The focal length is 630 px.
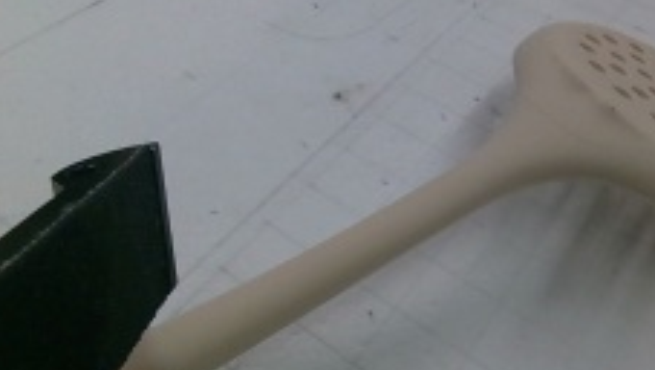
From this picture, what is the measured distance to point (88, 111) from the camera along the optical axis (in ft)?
0.754

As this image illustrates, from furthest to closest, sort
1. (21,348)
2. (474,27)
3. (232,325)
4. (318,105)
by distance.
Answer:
(474,27) → (318,105) → (232,325) → (21,348)

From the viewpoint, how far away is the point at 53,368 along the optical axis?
7.4cm

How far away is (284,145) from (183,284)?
0.059m

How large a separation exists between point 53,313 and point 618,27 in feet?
0.852

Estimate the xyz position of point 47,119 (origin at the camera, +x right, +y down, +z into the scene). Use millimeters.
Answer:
(-95, -23, 227)

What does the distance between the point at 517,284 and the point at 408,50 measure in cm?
11.1

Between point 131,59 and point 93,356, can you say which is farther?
point 131,59

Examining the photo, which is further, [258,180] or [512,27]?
[512,27]

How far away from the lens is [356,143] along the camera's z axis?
8.59 inches

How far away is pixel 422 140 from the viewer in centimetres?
21.9

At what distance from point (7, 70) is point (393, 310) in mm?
170

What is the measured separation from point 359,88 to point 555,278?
10.1 cm

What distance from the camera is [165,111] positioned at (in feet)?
0.753

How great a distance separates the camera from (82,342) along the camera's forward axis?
7.9 centimetres

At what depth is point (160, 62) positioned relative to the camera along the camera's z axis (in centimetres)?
24.6

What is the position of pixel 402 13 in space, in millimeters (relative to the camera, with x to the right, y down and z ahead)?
(33, -75, 267)

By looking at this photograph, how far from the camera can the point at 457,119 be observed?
0.739ft

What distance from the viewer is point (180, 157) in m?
0.215

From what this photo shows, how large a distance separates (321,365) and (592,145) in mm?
91

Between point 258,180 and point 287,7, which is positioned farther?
point 287,7

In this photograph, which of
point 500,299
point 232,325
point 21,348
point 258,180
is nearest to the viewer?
point 21,348

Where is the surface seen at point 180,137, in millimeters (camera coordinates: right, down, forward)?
(-49, -17, 221)
